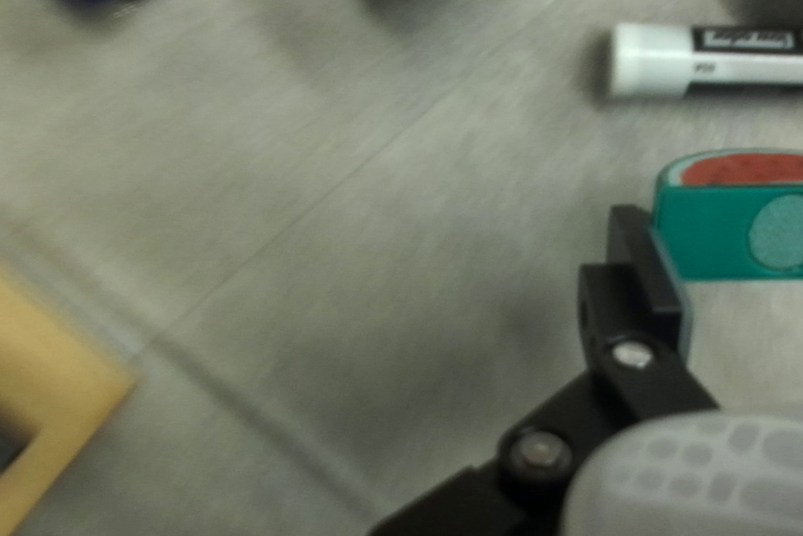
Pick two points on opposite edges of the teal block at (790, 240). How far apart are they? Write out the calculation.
Physical size: about 1.9 cm
Opposite edges: (790, 278), (792, 184)
Size in the image = sqrt((792 - 790)^2 + (278 - 184)^2) = 94 px
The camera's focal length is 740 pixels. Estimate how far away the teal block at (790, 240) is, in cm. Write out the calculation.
Distance from the camera = focal length * physical size / size in the image = 740 * 1.9 / 94 = 15.0 cm
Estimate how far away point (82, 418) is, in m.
0.215
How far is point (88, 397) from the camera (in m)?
0.216
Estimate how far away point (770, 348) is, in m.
0.114
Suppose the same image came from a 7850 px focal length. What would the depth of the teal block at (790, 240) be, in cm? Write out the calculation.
Distance from the camera = focal length * physical size / size in the image = 7850 * 1.9 / 94 = 158.7 cm
